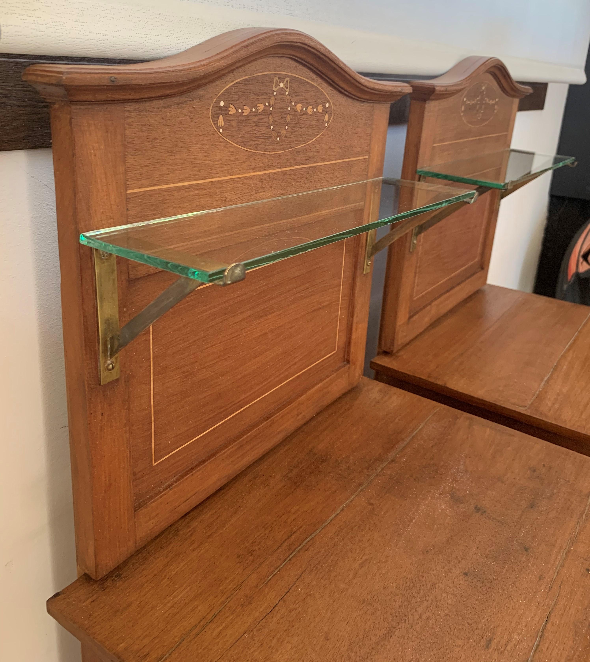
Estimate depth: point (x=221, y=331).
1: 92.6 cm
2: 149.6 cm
1
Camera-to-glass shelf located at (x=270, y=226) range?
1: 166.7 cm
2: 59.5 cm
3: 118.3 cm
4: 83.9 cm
4
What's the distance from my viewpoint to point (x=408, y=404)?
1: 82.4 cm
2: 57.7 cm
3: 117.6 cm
3
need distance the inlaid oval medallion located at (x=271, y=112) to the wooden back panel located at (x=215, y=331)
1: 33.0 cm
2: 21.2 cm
2
